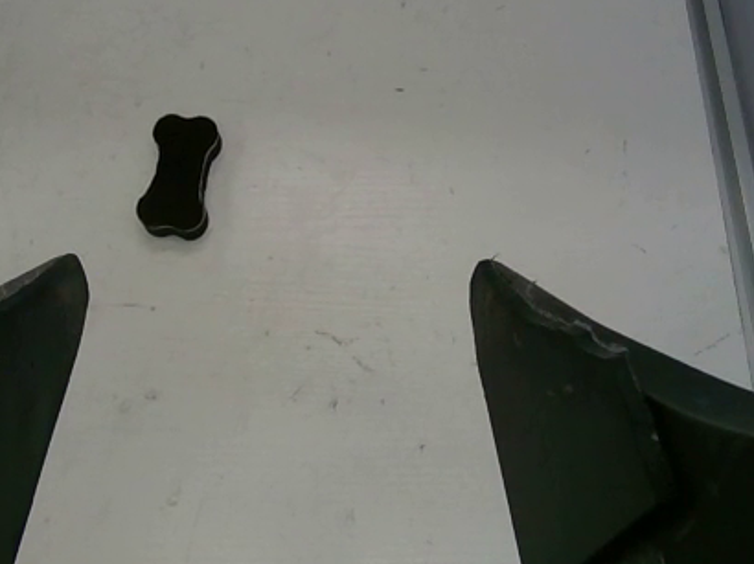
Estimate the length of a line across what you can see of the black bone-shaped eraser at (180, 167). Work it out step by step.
Actual span: about 7.0 cm
Edge pixels: (168, 234), (189, 120)
Apparent span = sqrt((189 - 168)^2 + (234 - 120)^2) = 116 px
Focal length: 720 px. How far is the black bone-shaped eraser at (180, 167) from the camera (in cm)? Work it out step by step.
Distance = focal length * actual span / apparent span = 720 * 7.0 / 116 = 43.4 cm
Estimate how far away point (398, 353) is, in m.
0.401
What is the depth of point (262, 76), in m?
0.462
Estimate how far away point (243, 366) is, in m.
0.400
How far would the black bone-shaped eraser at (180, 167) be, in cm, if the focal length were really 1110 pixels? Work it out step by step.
Distance = focal length * actual span / apparent span = 1110 * 7.0 / 116 = 67.0 cm
